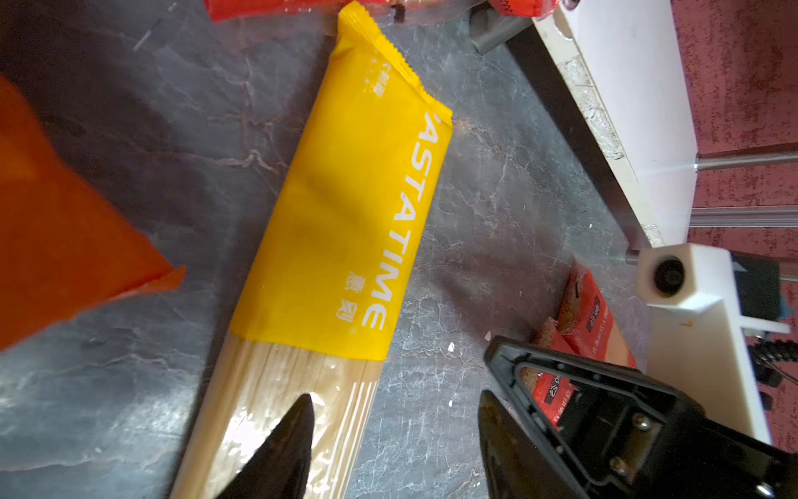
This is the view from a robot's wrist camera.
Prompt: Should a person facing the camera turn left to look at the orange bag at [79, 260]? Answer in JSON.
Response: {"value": "no"}

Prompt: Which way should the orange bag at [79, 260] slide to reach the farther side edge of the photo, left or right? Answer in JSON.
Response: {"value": "right"}

